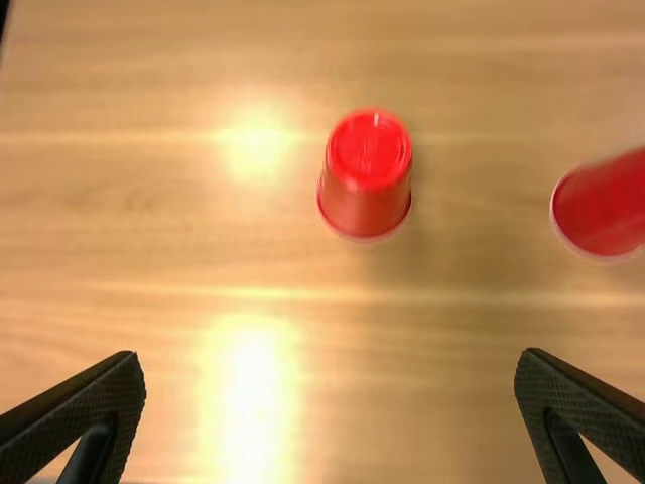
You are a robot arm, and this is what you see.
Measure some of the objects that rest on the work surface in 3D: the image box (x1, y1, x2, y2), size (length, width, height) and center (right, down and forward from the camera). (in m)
red plastic cup: [317, 110, 412, 238]; [0.076, 0.074, 0.112]; [0.033, -0.046, 0.338] m

